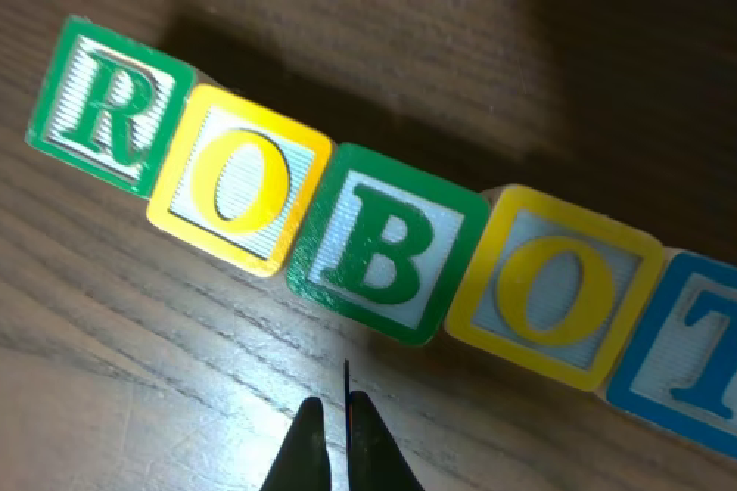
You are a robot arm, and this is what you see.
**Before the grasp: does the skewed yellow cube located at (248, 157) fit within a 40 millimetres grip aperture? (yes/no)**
Yes

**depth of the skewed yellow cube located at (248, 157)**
Approx. 92 millimetres

